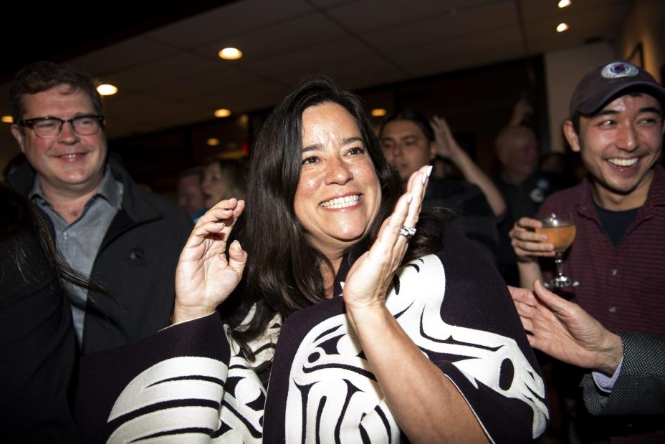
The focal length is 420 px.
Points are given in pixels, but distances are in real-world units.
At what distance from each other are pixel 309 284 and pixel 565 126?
1397 millimetres

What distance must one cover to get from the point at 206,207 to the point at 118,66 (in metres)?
2.19

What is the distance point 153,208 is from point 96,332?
1.95 feet

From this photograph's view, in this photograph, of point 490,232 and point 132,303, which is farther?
point 490,232

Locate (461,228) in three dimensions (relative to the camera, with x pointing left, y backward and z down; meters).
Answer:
(-0.76, -2.49, 0.04)

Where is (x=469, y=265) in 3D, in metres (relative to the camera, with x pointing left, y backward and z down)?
(-0.41, -1.27, 0.13)

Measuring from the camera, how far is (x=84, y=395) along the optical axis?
4.00 feet

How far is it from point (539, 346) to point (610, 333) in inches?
8.8

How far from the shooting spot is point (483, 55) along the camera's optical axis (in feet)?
17.4

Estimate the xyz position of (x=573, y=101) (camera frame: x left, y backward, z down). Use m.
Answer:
(-1.06, -1.87, -0.53)

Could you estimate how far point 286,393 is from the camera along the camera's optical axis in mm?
1178

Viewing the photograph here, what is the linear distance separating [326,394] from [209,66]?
4658 millimetres

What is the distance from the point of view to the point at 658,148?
5.41 feet

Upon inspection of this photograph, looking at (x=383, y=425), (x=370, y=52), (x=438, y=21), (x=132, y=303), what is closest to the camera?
(x=383, y=425)

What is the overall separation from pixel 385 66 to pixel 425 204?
3645mm

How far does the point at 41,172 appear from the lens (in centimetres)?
191

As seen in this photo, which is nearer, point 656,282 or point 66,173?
point 656,282

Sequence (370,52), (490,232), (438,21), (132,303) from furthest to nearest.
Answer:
(370,52), (438,21), (490,232), (132,303)

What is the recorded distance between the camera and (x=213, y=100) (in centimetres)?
647

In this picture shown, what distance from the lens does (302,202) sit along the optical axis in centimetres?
152

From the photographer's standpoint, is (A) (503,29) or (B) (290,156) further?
(A) (503,29)

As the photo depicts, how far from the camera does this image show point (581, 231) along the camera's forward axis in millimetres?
1819

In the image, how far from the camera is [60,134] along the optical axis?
1877mm
